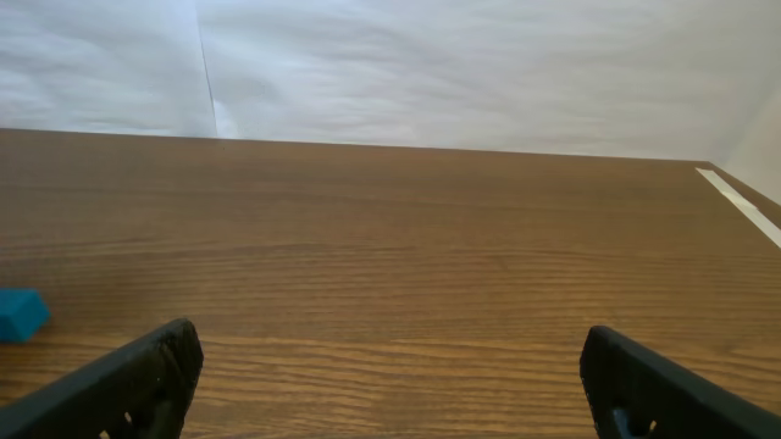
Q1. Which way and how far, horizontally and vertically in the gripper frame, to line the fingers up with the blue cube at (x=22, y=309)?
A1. left 0.265 meters / down 0.114 meters

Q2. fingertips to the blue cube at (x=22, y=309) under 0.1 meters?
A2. no

